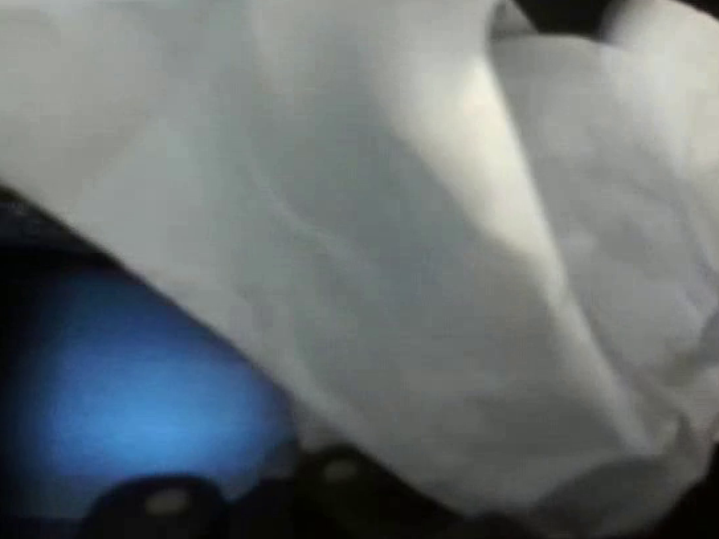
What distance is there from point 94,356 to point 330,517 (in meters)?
0.538

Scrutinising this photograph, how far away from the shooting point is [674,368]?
0.457 ft

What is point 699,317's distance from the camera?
0.138m

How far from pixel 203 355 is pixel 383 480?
1.694 ft

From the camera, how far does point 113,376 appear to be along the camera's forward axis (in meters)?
0.624

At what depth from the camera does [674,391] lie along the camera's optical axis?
0.140m

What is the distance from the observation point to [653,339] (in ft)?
0.452

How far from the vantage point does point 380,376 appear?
0.427 feet

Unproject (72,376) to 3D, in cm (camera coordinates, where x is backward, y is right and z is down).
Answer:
(-62.1, -16.9, 6.4)

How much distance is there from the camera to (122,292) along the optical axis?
62.0cm

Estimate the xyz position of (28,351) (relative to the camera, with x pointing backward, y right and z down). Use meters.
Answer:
(-0.612, -0.192, 0.048)

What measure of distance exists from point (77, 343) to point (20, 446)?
0.067 meters

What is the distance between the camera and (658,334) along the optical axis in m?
0.138

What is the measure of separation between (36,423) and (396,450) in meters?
0.530

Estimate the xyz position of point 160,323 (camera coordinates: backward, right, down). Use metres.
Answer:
(-0.622, -0.119, 0.033)

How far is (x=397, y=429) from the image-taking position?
0.419ft

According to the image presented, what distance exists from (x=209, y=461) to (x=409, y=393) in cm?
51.2
